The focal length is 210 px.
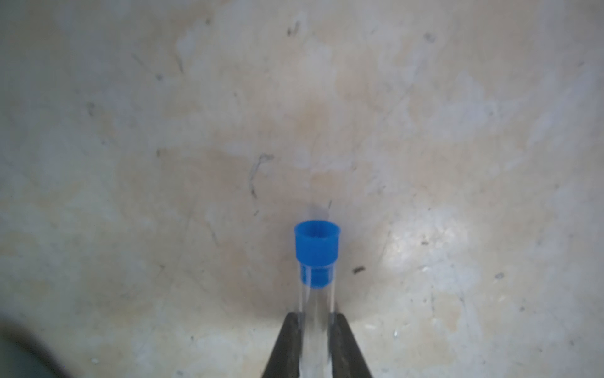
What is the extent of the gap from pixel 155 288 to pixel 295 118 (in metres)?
0.090

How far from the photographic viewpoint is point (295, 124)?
0.069 m

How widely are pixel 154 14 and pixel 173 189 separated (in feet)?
0.162

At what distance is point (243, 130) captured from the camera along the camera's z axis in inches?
2.76

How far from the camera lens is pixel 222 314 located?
0.310 ft

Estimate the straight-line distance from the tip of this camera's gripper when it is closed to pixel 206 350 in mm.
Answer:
53

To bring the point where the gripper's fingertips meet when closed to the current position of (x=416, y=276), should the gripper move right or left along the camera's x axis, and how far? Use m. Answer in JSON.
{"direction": "right", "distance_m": 0.043}

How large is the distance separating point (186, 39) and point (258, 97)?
0.084 feet

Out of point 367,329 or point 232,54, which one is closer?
point 232,54

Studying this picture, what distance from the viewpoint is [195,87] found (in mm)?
67

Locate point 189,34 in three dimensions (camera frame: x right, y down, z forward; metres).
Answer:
(-0.036, -0.046, 0.062)

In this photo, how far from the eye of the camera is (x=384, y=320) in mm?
92

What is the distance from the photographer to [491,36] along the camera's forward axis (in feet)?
0.196

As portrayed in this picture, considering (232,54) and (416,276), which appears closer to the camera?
(232,54)

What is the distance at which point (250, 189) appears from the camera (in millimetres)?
76

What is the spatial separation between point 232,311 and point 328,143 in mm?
79

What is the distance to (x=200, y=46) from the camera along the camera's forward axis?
0.063 m

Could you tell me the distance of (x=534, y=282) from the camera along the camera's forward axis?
0.083 m

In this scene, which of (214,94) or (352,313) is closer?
(214,94)

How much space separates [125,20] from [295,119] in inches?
2.20

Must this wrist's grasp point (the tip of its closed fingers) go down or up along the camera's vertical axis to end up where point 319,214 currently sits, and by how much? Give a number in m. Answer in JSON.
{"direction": "up", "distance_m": 0.046}

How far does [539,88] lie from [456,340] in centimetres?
9.5

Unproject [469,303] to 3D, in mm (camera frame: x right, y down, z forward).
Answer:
(66, 40, 87)

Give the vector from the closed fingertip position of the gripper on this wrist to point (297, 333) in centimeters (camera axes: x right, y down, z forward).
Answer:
(-0.5, -0.4, -1.7)

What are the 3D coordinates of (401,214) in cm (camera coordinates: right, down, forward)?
(3.4, 0.5, 7.7)
